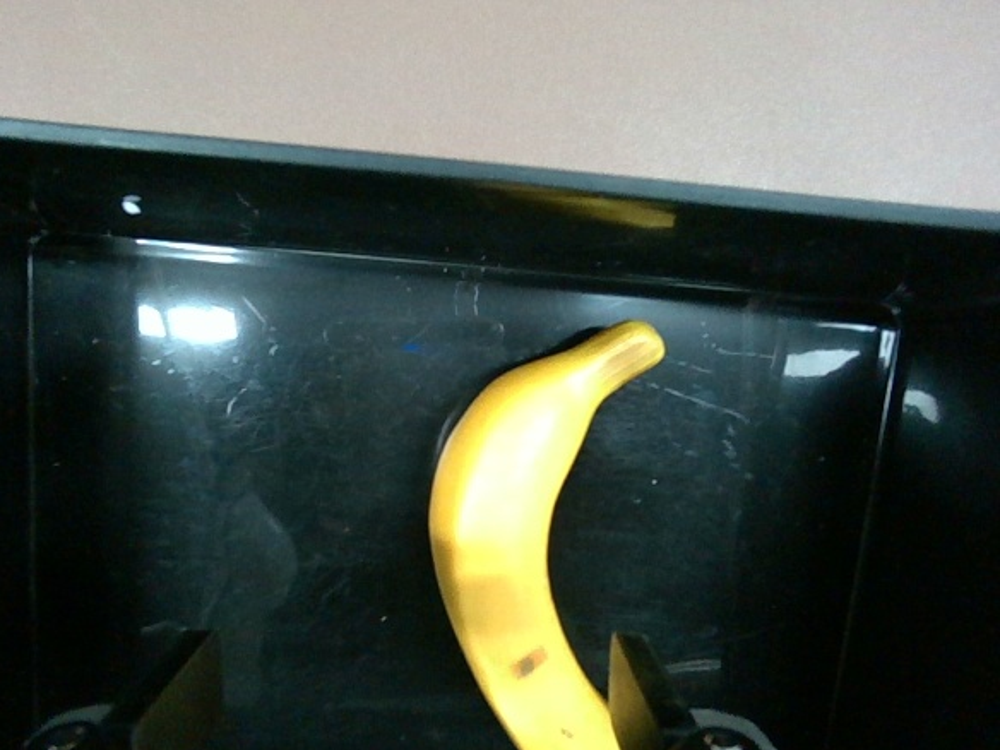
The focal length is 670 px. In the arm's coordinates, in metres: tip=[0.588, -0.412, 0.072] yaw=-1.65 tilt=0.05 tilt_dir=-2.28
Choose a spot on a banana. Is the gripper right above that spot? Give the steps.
Banana: pixel (511, 449)
Spot straight below the gripper: (421, 569)
Offset right in the picture ≈ 0.028 m
Offset up in the picture ≈ 0.048 m
Picture right, in the arm's axes = (cos(yaw), sin(yaw)) = (cos(-1.65), sin(-1.65)) = (-0.079, -0.997)
Picture up, in the arm's axes = (-sin(yaw), cos(yaw)) = (0.997, -0.079)
Move = offset right × picture right + offset up × picture up = 0.028 × (-0.079, -0.997) + 0.048 × (0.997, -0.079) = (0.046, -0.032) m
Goal = tip + move = (0.588, -0.412) + (0.046, -0.032) = (0.634, -0.444) m
Distance to move = √(0.046² + (-0.032)²) = 0.056 m
Lined up (within 0.02 m)? 0.056 ≥ 0.02, so no
